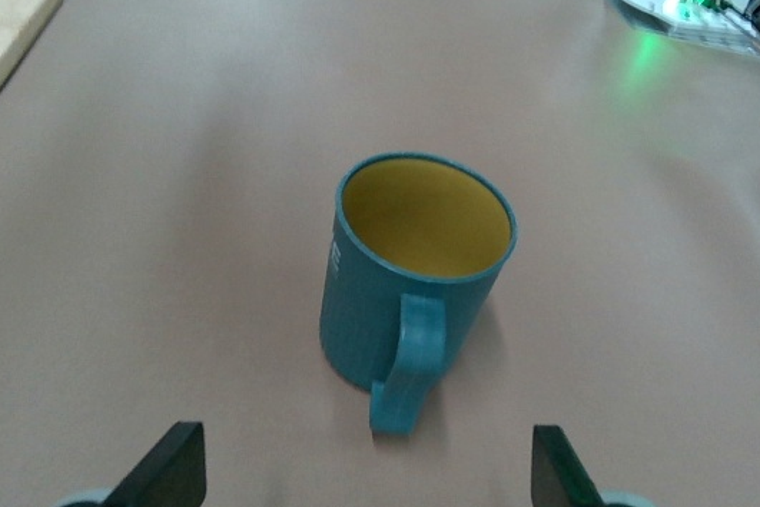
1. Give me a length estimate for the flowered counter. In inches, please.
flowered counter not visible
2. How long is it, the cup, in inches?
4.5
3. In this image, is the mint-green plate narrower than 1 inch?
not in this picture
